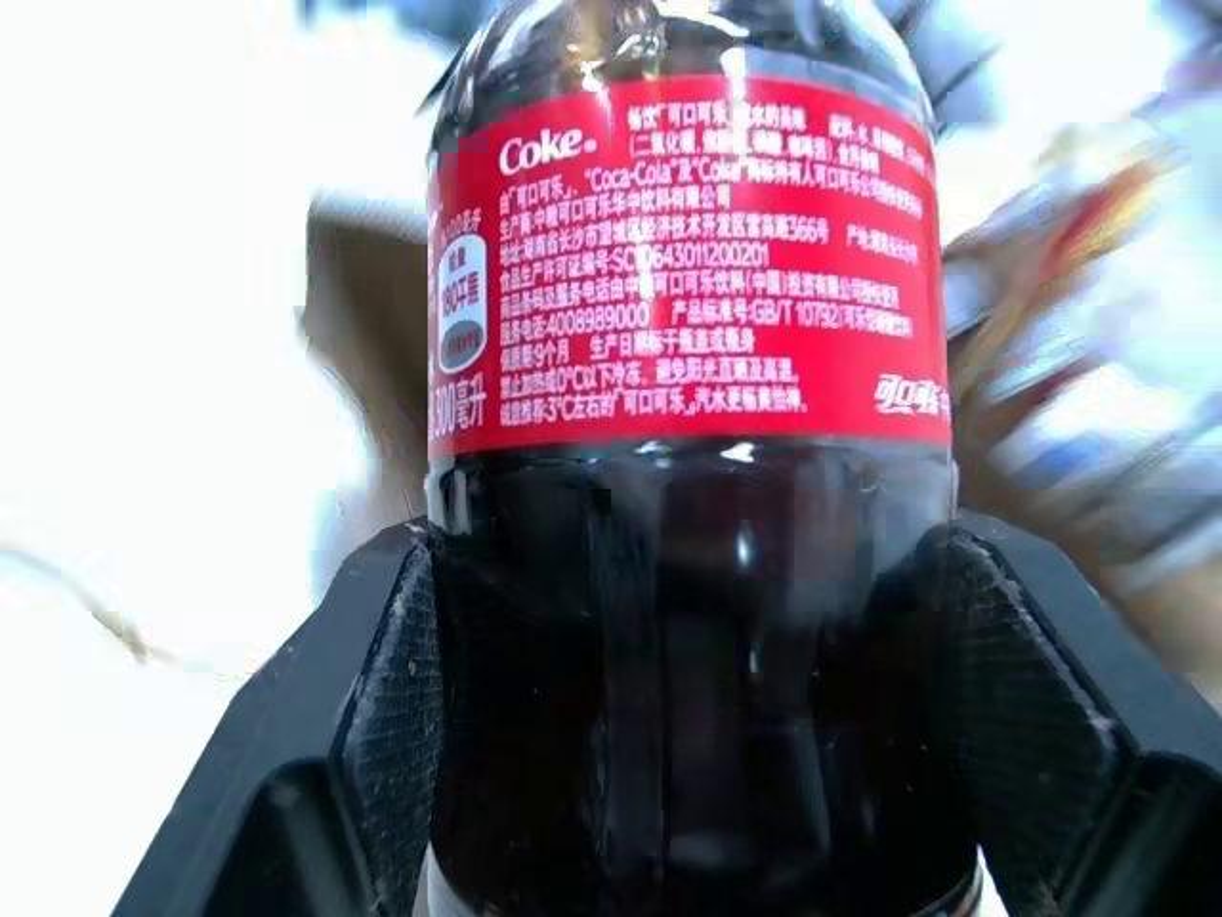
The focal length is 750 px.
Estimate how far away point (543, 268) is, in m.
0.074
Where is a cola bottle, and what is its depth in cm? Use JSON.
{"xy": [690, 415], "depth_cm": 7.0}
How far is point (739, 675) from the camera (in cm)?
7.2
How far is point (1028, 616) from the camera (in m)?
0.069
